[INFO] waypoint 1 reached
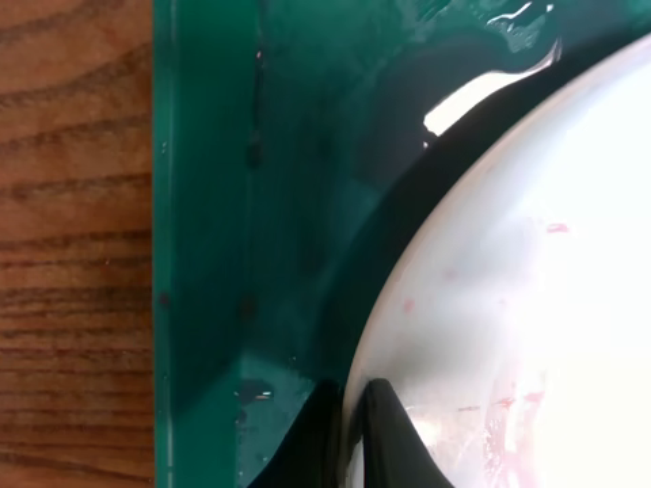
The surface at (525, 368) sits 95 millimeters from the camera.
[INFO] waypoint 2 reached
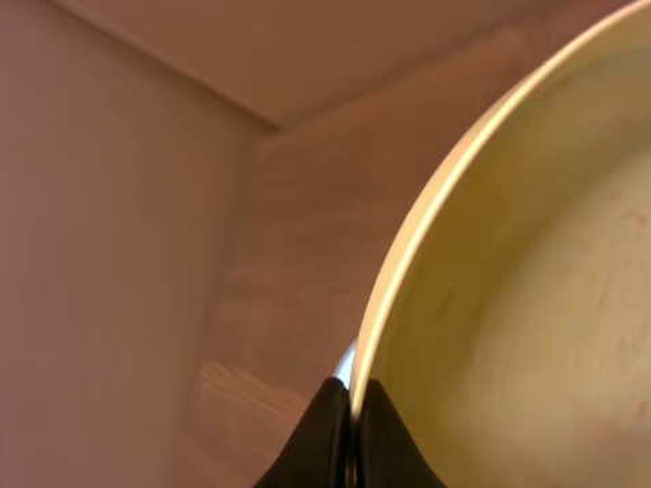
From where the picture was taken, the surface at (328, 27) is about 468 millimeters away.
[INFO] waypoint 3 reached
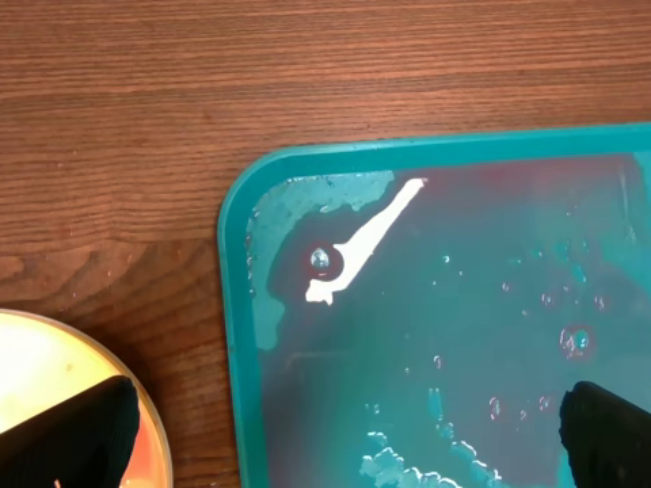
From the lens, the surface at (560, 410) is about 268 millimeters away.
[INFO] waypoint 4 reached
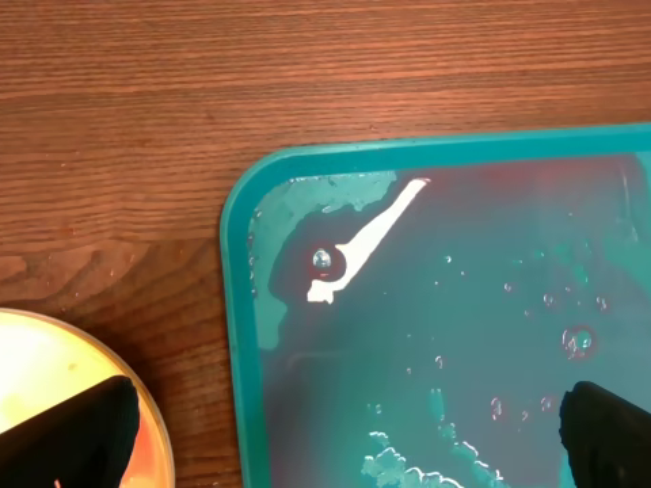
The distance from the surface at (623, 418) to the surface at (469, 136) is 216 millimeters.
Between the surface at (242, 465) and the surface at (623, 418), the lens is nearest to the surface at (623, 418).
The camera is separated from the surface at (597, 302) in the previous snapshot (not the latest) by 274 millimeters.
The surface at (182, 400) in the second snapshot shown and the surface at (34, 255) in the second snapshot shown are 285 millimeters apart.
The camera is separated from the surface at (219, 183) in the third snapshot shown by 261 millimeters.
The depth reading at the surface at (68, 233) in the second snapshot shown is 604 millimeters.
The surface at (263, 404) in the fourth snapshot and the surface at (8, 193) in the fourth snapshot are 184 millimeters apart.
